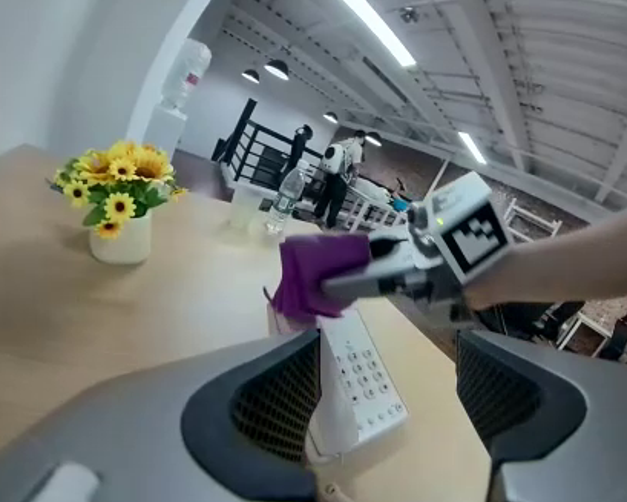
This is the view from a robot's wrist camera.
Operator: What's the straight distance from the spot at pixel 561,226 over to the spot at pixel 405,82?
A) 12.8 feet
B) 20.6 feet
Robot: A
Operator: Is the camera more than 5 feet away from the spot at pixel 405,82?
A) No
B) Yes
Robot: B
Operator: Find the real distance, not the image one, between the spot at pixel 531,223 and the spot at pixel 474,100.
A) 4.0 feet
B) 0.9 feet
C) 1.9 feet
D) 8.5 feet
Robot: D
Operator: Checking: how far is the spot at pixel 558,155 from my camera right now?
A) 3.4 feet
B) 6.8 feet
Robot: B
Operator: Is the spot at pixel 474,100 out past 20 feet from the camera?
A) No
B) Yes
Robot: A
